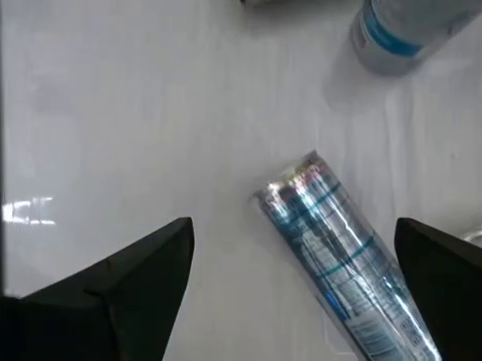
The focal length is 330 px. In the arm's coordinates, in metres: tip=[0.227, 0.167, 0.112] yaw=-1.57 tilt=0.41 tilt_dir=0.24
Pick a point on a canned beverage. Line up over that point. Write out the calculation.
Canned beverage: at (341, 252)
Going straight down, the gripper lands at: (299, 218)
Gap right in the picture ~ 0.023 m
Gap up in the picture ~ -0.018 m
Picture right, in the arm's axes = (cos(yaw), sin(yaw)) = (cos(-1.57), sin(-1.57)) = (0.001, -1.000)
Picture up, in the arm's axes = (-sin(yaw), cos(yaw)) = (1.000, 0.001)
Move = gap right * picture right + gap up * picture up = 0.023 * (0.001, -1.000) + (-0.018) * (1.000, 0.001) = (-0.018, -0.023) m
Goal = tip + move = (0.227, 0.167) + (-0.018, -0.023) = (0.209, 0.144) m
Length of the move = sqrt((-0.018)**2 + (-0.023)**2) = 0.029 m
Lined up to begin with (within 0.02 m)? 0.029 >= 0.02, so no
